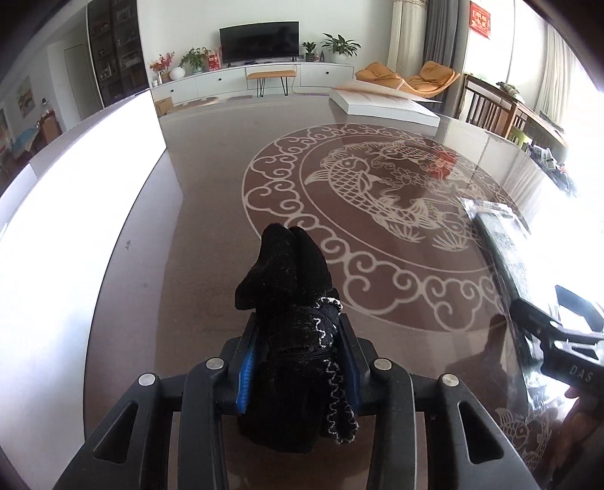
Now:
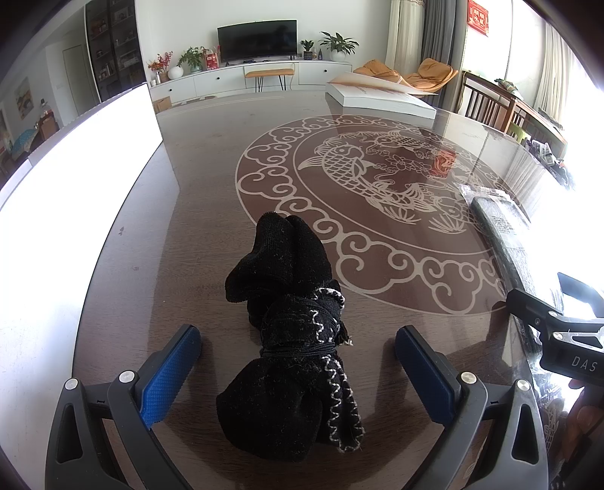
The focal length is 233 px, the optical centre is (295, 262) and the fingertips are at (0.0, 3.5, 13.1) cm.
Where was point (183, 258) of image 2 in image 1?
[192, 276]
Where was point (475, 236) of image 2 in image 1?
[476, 253]
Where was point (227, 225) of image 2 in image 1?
[235, 243]
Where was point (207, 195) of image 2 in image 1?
[214, 210]
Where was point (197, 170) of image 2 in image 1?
[203, 181]
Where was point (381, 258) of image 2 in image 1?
[387, 278]
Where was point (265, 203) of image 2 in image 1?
[273, 220]
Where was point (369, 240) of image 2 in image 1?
[375, 259]
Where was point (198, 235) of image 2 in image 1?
[206, 253]
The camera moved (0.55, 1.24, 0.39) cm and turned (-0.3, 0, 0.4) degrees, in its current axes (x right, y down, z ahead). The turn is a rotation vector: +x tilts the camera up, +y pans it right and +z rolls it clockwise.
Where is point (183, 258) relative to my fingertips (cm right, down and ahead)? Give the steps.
Match in image 1: (192, 276)
Lens distortion: too large to triangulate
Estimated depth ≈ 14.8 cm
Right of the camera ≈ -7.8 cm
Down from the camera ≈ -0.3 cm
Offset = (right, down, depth) − fingertips = (-7.8, -0.3, 14.8) − (0.0, 3.5, 13.1) = (-7.8, -3.8, 1.7) cm
Between the fingers? no
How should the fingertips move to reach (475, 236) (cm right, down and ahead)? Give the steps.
Match in image 1: (476, 253)
Lens distortion: too large to triangulate
Estimated depth ≈ 16.0 cm
Right of the camera ≈ 15.8 cm
Down from the camera ≈ -2.2 cm
Offset = (right, down, depth) − fingertips = (15.8, -2.2, 16.0) − (0.0, 3.5, 13.1) = (15.8, -5.7, 2.9) cm
Between the fingers? no
